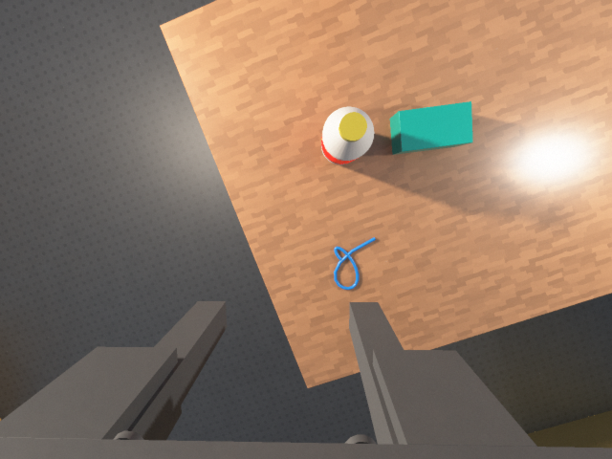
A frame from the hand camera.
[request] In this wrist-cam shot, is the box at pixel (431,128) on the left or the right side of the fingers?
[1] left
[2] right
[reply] 2
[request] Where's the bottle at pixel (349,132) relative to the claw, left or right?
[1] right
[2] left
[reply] 1
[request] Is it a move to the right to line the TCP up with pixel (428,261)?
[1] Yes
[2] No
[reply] 1
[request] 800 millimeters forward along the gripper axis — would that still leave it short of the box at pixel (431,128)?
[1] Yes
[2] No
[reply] 2
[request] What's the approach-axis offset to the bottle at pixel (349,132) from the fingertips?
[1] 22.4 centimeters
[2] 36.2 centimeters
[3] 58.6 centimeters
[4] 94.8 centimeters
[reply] 1
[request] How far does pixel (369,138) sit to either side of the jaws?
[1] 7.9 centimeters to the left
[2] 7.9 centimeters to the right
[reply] 2
